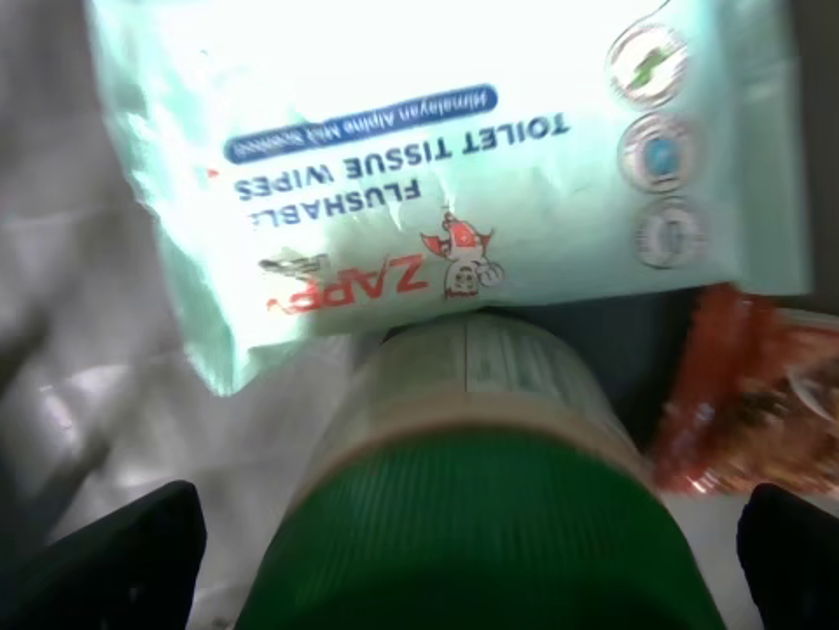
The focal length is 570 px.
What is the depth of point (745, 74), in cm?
10.5
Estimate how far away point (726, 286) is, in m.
0.125
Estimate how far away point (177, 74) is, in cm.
10.2
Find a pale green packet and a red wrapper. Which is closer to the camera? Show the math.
Pale green packet: pixel (406, 160), depth ≈ 10.3 cm
Red wrapper: pixel (838, 408), depth ≈ 12.6 cm
Depths: 10.3 < 12.6
Closer: pale green packet
